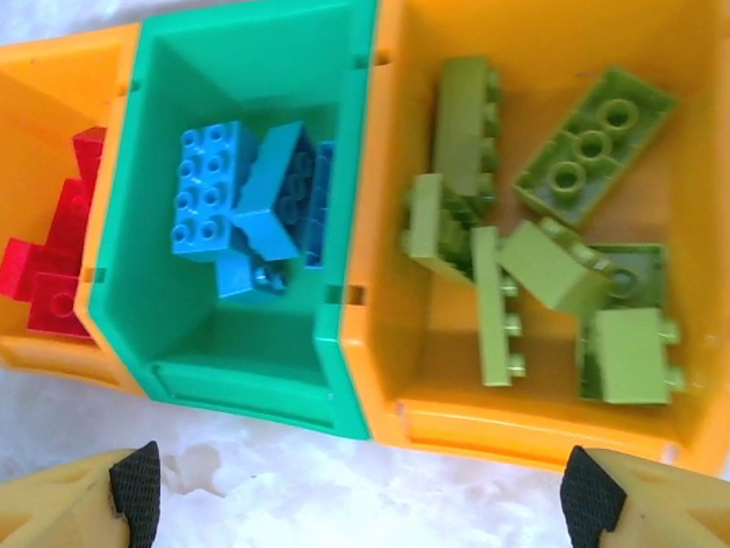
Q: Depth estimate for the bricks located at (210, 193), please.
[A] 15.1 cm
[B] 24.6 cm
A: B
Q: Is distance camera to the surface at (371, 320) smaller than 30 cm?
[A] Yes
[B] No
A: A
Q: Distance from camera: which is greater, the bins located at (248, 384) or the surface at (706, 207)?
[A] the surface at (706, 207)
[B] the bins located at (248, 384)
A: B
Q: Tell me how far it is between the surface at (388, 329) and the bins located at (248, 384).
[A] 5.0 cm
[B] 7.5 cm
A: B
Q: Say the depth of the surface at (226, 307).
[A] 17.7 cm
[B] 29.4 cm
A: B
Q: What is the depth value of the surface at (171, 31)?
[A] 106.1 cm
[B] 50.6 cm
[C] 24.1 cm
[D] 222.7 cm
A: C
